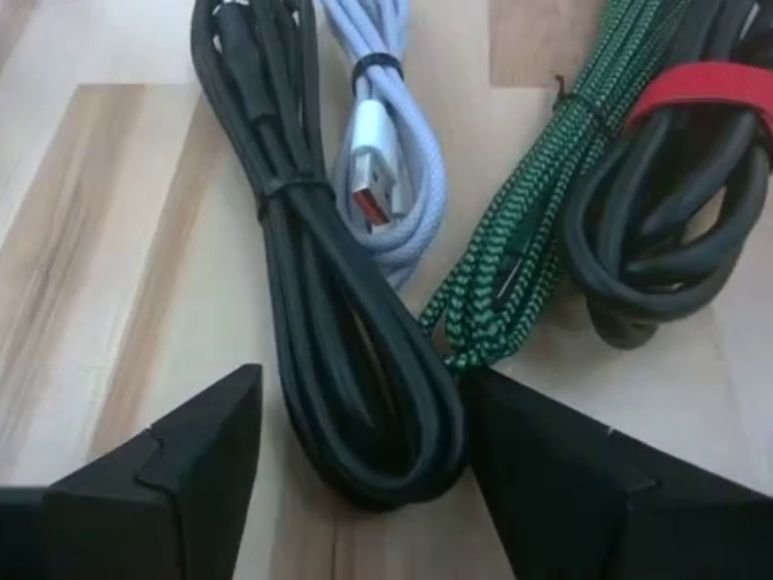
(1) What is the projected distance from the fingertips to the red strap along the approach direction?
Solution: About 0.027 meters
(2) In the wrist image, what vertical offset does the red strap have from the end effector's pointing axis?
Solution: 0.060 meters up
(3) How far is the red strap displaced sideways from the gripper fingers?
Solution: 0.075 meters to the right
